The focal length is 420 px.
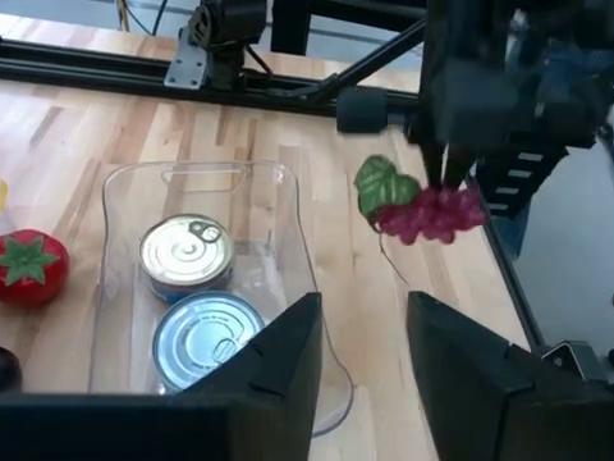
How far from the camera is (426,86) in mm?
307

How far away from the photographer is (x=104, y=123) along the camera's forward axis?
571mm

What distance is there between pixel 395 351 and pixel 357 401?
0.218 feet

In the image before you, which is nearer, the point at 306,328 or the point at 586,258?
the point at 306,328

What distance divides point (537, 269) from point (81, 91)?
168.1 cm

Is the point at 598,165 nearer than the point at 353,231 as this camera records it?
No

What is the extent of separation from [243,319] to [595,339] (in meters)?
1.613

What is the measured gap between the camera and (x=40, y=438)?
0.120ft

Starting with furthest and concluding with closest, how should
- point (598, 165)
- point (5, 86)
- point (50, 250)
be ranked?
1. point (598, 165)
2. point (5, 86)
3. point (50, 250)

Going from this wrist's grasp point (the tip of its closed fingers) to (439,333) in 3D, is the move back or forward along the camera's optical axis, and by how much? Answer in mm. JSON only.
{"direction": "back", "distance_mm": 27}

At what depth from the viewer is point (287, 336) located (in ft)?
0.255

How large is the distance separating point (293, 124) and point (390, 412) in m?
0.428

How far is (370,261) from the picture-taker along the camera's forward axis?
479 mm

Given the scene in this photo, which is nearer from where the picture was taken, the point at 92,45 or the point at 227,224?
the point at 227,224

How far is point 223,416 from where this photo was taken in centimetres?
3.5

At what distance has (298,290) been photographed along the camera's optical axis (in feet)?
1.446

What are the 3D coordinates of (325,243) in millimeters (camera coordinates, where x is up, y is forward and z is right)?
(-16, 488, 23)

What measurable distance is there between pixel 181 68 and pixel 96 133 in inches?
6.65

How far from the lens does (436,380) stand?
84 mm

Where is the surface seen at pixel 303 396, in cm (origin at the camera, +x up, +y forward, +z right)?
(-2.9, 7.2, 0.0)

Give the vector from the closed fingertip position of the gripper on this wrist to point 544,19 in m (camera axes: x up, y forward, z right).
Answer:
(0.152, 0.141, 0.132)

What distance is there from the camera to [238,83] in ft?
2.106

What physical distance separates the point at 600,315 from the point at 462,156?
1622 mm

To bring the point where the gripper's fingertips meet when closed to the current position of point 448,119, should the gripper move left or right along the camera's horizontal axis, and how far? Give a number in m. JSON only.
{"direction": "right", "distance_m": 0.078}

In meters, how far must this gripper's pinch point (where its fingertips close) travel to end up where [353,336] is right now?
0.319

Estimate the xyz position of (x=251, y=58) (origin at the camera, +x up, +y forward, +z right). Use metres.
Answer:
(0.297, 0.721, -0.095)

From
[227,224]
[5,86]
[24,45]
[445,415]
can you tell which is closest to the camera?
[445,415]
